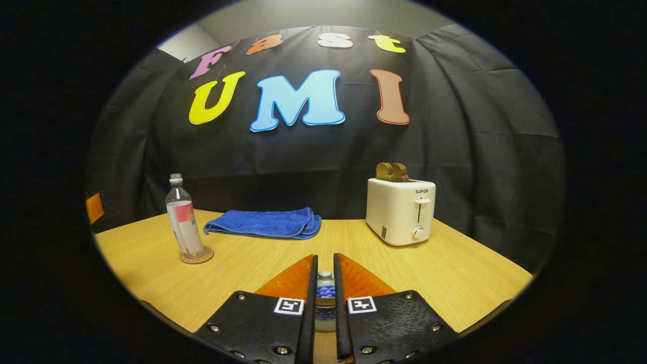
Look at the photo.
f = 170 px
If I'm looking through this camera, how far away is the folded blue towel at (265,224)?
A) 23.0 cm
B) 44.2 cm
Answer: B
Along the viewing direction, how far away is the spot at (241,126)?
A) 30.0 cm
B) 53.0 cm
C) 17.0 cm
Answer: B
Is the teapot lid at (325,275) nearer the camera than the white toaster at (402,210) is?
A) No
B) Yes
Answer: B
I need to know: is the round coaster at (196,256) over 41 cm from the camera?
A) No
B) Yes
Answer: A
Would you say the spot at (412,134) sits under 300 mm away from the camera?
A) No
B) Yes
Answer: A
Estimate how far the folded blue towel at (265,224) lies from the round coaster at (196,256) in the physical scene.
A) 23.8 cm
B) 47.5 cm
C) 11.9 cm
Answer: A
